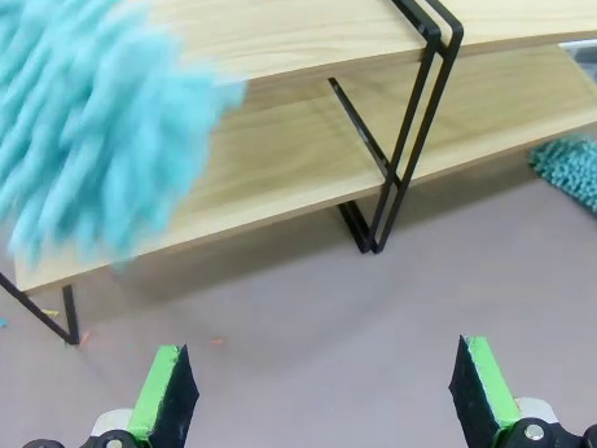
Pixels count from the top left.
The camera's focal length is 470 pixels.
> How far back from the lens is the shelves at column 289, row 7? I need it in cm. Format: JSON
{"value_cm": 35.4}
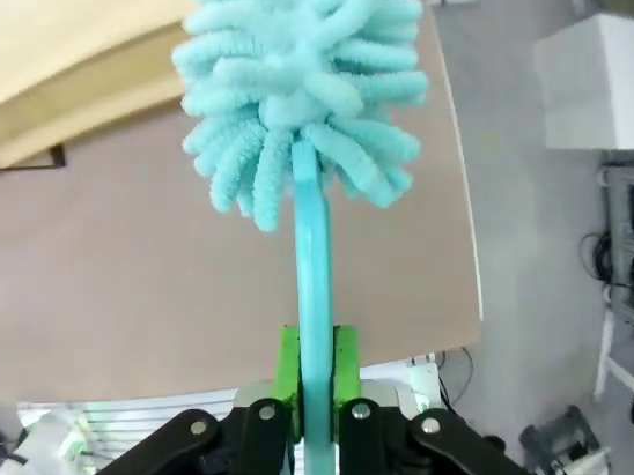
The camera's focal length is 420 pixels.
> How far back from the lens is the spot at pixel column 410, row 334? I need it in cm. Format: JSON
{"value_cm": 62.3}
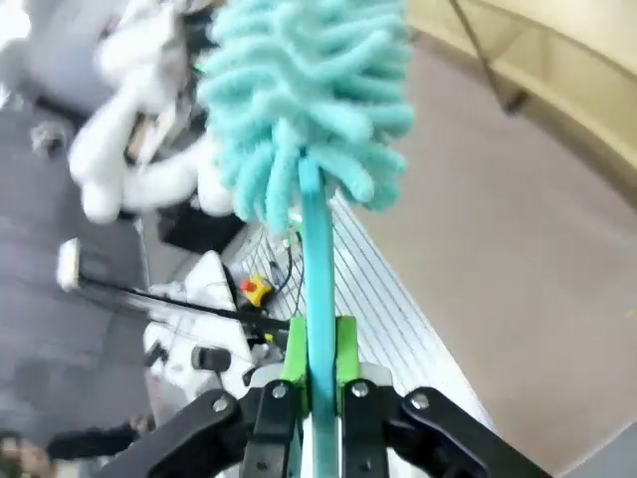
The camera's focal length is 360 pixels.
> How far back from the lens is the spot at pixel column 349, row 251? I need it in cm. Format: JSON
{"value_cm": 102.4}
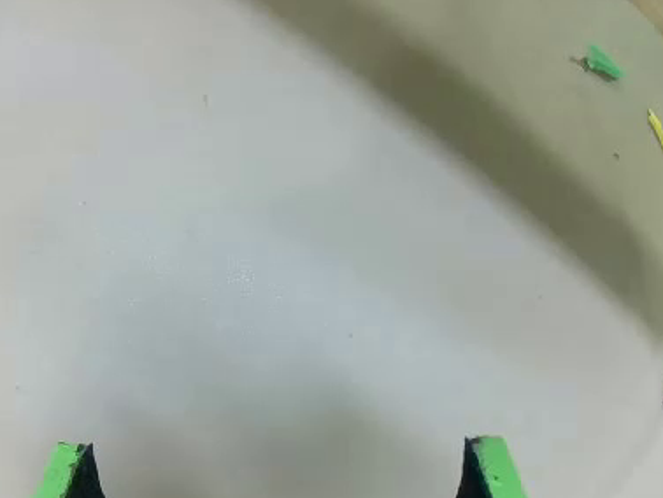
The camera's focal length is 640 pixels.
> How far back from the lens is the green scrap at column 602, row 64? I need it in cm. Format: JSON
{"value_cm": 30.3}
